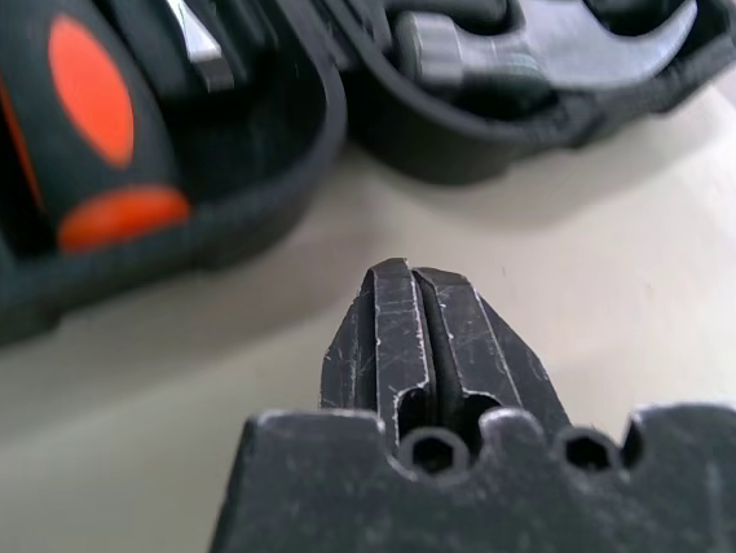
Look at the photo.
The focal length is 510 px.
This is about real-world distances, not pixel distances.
Any idea how far pixel (638,216) is from pixel (167,110)? 0.132 m
Depth estimate for pixel (150,308), please. 0.101 m
Estimate depth: pixel (638,216). 0.151 m
Which is closer to where the photo was taken from, pixel (146,486) or pixel (167,110)? pixel (146,486)
Checking: how far is pixel (153,144) from my camera right now? 0.096 m
How far into the scene is pixel (430,337), counting from the camera? 0.072 m
